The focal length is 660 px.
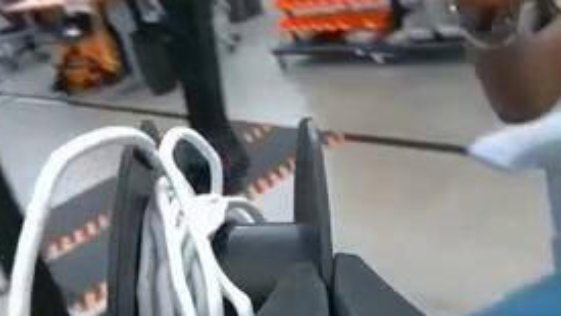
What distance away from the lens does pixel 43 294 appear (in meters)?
0.66

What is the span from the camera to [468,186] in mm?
2377

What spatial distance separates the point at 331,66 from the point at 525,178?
205.2 centimetres

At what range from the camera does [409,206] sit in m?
2.35

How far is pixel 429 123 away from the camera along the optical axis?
9.786 feet

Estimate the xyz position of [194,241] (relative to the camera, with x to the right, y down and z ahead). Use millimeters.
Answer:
(-17, 17, 134)

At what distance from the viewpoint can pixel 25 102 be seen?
17.211 feet

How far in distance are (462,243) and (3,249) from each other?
1.68 meters

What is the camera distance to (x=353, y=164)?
279.6 centimetres

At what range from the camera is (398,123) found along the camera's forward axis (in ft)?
10.10

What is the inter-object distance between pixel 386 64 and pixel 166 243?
384.7 cm

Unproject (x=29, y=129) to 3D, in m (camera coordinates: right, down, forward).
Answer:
(-1.764, -0.200, 4.608)

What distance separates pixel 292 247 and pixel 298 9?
4.09m

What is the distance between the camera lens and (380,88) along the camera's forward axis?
139.69 inches

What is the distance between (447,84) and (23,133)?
2.88 m

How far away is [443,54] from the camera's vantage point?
3781 millimetres

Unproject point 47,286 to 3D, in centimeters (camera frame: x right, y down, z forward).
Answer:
(-23.6, 13.0, 66.1)

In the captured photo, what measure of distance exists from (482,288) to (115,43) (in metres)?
3.86
